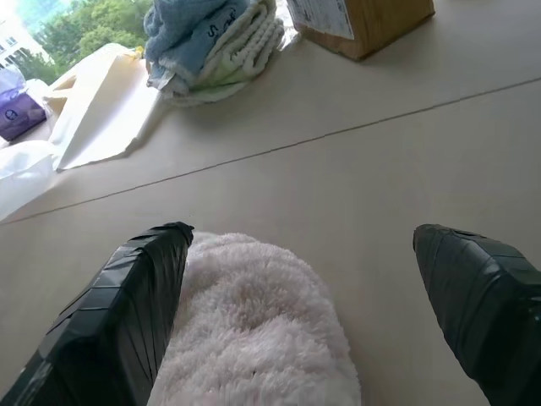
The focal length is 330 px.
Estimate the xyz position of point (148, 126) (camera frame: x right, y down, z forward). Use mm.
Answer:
(-150, -98, 431)

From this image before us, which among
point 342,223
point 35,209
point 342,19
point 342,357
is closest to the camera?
point 342,357

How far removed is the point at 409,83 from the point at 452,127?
0.060 meters

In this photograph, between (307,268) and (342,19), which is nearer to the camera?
(307,268)

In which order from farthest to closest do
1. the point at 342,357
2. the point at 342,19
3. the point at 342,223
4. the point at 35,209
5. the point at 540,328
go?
the point at 35,209 > the point at 342,19 > the point at 342,223 > the point at 342,357 > the point at 540,328

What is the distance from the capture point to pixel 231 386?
0.092 meters

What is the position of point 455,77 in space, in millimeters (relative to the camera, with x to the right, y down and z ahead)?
(126, -83, 220)

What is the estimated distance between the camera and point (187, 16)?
1.103ft

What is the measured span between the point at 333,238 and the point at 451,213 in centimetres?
5.9

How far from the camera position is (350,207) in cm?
19.3

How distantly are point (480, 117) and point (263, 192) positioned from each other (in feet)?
0.461

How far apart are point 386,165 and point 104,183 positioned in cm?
32.1

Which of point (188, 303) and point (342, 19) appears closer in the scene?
point (188, 303)

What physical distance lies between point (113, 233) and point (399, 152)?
0.254 m

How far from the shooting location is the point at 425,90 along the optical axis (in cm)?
22.6

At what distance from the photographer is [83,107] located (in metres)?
0.515

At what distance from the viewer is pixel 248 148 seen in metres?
0.286

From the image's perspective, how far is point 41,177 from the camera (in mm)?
484

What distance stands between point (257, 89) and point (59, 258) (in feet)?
0.857

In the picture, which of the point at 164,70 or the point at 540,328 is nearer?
the point at 540,328

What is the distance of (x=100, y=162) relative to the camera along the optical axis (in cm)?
43.4

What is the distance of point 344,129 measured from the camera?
9.51 inches

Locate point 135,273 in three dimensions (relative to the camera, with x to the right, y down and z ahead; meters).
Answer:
(-0.026, 0.014, 0.067)
